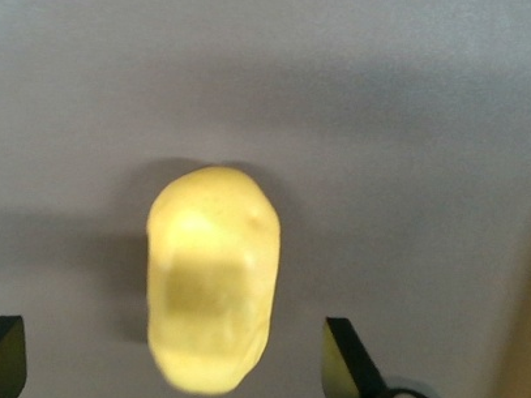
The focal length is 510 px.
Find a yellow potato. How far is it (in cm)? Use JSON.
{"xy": [212, 222], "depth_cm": 18.4}
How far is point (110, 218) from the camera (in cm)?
22.8
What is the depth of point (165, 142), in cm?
22.2
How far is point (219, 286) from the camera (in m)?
0.185
